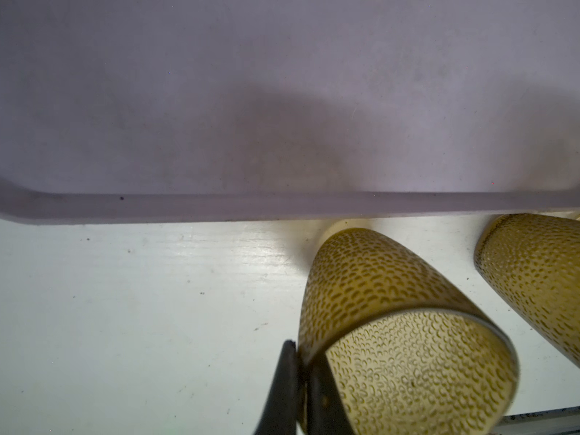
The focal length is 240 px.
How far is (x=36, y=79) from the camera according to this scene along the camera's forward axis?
3.89 inches

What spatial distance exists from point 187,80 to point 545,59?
187mm

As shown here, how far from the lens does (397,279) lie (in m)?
0.080

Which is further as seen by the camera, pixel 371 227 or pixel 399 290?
pixel 371 227

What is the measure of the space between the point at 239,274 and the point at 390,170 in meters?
0.104

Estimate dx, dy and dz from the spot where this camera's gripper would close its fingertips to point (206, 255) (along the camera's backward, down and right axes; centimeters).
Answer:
(-4.5, -2.9, -5.1)

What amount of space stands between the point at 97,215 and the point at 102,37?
0.068m

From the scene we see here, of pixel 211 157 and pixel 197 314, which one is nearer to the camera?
pixel 211 157

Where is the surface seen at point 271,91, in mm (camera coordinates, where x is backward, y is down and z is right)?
(-112, -55, -8)

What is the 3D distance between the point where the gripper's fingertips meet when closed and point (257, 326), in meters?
0.076

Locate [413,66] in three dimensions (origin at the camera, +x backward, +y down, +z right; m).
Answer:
(-0.117, -0.070, 0.062)

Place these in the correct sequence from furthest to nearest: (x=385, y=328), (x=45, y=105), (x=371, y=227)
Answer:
1. (x=371, y=227)
2. (x=385, y=328)
3. (x=45, y=105)

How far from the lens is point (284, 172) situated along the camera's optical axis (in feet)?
0.418

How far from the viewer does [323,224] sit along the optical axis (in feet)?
0.474

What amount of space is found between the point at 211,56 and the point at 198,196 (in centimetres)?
5.9

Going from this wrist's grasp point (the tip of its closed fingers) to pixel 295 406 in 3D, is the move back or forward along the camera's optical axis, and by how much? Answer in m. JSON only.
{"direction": "back", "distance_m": 0.029}

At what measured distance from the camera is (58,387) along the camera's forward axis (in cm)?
15.5

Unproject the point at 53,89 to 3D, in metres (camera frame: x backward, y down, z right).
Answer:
(-0.101, -0.048, -0.094)

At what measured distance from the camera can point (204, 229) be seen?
0.445 feet

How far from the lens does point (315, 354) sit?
3.04 inches

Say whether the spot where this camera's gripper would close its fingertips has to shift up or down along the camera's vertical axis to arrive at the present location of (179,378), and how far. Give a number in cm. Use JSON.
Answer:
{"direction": "down", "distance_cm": 5.1}

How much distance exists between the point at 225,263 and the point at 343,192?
0.255ft

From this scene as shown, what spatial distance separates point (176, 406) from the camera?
0.177 metres

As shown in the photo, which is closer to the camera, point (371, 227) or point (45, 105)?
point (45, 105)

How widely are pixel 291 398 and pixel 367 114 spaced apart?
0.382ft

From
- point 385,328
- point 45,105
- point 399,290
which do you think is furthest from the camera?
point 385,328

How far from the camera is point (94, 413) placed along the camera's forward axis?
0.548ft
